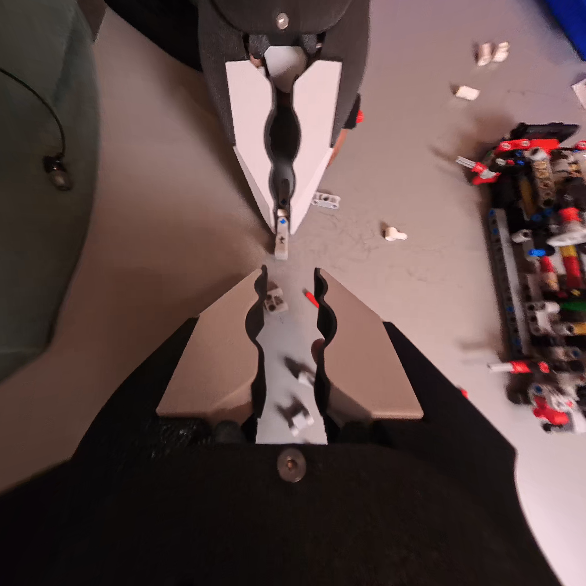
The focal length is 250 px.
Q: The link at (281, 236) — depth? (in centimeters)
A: approx. 18.1 cm
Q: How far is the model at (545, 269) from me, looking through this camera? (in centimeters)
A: approx. 19.3 cm
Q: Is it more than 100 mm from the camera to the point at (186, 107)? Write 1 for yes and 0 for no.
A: 1
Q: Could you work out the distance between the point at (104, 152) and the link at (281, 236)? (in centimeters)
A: approx. 17.1 cm
